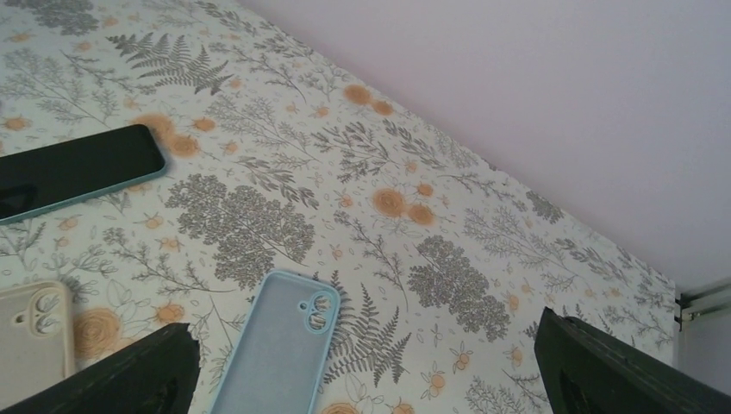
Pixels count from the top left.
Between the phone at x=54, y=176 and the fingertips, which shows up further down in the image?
the fingertips
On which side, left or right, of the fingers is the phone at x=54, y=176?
left
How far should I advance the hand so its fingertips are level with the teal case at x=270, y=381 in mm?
143
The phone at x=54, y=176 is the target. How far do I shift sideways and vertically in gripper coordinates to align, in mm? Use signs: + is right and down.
(-303, 47)
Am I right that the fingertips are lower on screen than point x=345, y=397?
no
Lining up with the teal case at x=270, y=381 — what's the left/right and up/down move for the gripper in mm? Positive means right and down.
(-87, 190)
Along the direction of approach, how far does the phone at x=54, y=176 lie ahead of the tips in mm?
245
